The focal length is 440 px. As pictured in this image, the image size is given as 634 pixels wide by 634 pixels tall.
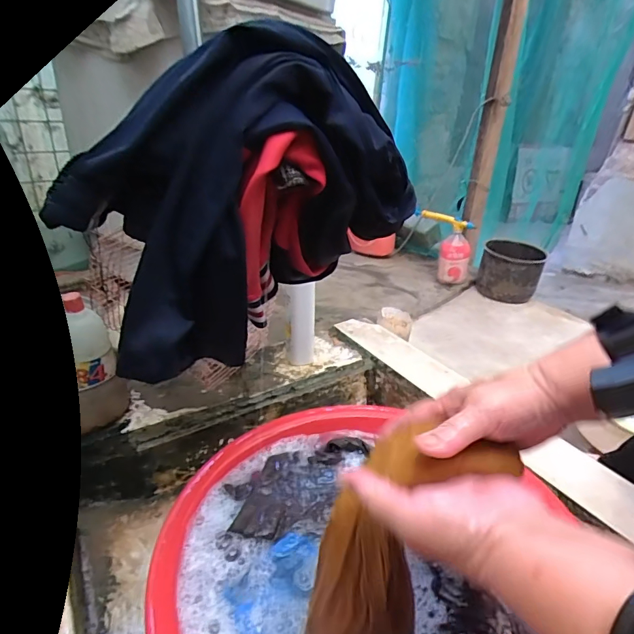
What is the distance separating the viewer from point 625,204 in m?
1.93

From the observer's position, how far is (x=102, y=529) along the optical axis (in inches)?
25.36

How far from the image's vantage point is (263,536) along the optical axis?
49.1 cm

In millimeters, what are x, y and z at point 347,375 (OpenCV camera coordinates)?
(58, 111, 834)

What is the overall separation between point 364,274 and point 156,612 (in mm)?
1288

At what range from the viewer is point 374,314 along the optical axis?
1259mm

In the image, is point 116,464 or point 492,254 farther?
point 492,254

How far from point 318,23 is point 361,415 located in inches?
43.58

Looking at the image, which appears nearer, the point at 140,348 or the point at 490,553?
the point at 490,553

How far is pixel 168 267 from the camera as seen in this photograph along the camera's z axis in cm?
34.4

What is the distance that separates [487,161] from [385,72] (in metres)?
0.56

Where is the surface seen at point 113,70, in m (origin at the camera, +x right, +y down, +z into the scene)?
(-0.475, -0.574, 1.023)

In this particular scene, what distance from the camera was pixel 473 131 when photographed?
5.294 ft

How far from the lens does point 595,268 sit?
205.4 centimetres

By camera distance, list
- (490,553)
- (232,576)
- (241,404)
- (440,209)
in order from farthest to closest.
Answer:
(440,209) > (241,404) > (232,576) > (490,553)

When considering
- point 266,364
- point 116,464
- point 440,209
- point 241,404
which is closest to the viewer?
point 116,464

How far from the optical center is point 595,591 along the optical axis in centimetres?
19.2

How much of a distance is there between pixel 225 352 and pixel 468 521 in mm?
243

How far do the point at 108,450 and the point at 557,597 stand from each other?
615 mm

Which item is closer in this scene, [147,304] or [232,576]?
[147,304]

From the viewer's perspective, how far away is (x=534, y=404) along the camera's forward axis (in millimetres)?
317

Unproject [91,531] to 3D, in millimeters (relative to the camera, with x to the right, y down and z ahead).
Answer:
(-331, 314, 642)

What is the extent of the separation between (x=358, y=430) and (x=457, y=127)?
237.7 centimetres
